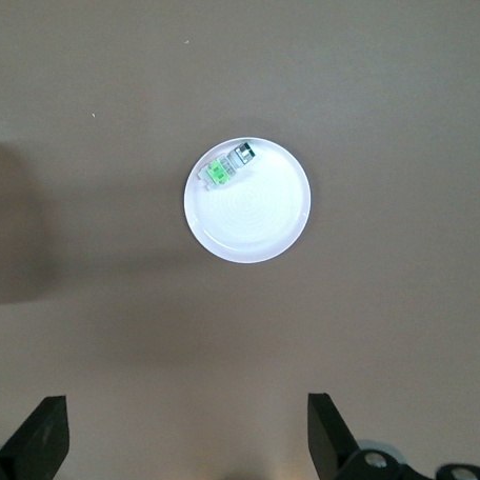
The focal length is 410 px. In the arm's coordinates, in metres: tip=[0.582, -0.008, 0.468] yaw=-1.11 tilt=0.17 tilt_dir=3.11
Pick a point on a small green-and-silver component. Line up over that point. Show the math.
Small green-and-silver component: at (220, 171)
Where the gripper would land: (230, 211)
Offset right in the image ≈ -0.012 m
Offset up in the image ≈ 0.063 m
Image right, in the arm's axes = (cos(yaw), sin(yaw)) = (cos(-1.11), sin(-1.11)) = (0.445, -0.896)
Image up, in the arm's axes = (-sin(yaw), cos(yaw)) = (0.896, 0.445)
Move = offset right × image right + offset up × image up = -0.012 × (0.445, -0.896) + 0.063 × (0.896, 0.445) = (0.051, 0.039) m
New position = tip + move = (0.582, -0.008) + (0.051, 0.039) = (0.633, 0.031) m
Length of the move = √(0.051² + 0.039²) = 0.064 m
Lined up to begin with (within 0.02 m)? 0.064 ≥ 0.02, so no
